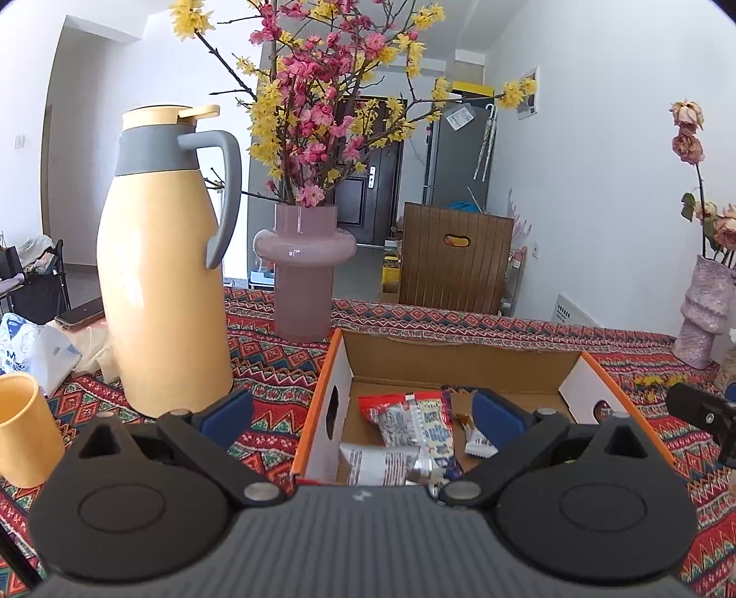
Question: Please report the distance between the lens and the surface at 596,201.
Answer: I'd say 3.9 feet.

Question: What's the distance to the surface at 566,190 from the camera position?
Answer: It's about 4.8 feet away.

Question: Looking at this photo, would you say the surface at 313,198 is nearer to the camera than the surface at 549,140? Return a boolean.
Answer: True

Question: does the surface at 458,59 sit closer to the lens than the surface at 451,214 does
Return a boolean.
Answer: False

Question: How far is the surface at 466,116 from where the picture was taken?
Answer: 8.6 feet from the camera.

